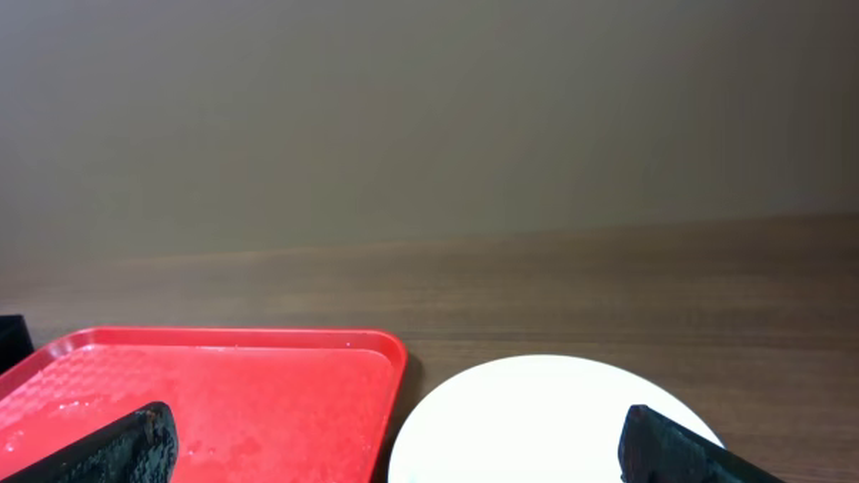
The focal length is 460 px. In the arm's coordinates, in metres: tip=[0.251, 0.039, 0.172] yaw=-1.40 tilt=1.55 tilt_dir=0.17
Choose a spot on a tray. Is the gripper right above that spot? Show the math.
Tray: pixel (277, 393)
Going straight down, the gripper lands: below the picture
Gap right in the picture ≈ -0.129 m
Gap up in the picture ≈ 0.226 m
Picture right, in the arm's axes = (cos(yaw), sin(yaw)) = (cos(-1.40), sin(-1.40)) = (0.170, -0.985)
Picture up, in the arm's axes = (-sin(yaw), cos(yaw)) = (0.985, 0.170)
Move = gap right * picture right + gap up * picture up = -0.129 * (0.170, -0.985) + 0.226 * (0.985, 0.170) = (0.201, 0.165) m
Goal = tip + move = (0.251, 0.039) + (0.201, 0.165) = (0.452, 0.204) m
Distance to move = sqrt(0.201^2 + 0.165^2) = 0.260 m
Lined up (within 0.02 m)? 0.260 >= 0.02, so no
